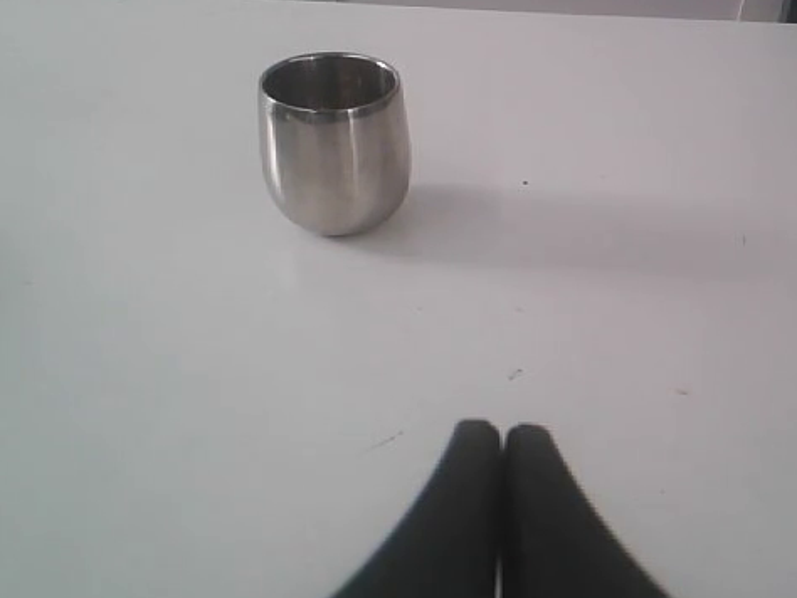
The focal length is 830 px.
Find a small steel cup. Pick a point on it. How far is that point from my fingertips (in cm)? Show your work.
Where the fingertips would meet: at (499, 484), depth ~ 12.0 cm
Small steel cup: at (330, 183), depth ~ 40.4 cm
Forward = object depth - fingertip depth = 40.4 - 12.0 = 28.4 cm
Right of the fingertips ~ -8.3 cm
Down from the fingertips ~ -7.1 cm
Straight-line distance = sqrt(forward**2 + right**2 + down**2) = sqrt(28.4**2 + (-8.3)**2 + (-7.1)**2) = 30.4 cm
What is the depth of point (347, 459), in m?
0.319
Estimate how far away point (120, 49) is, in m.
0.619
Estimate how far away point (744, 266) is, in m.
0.428
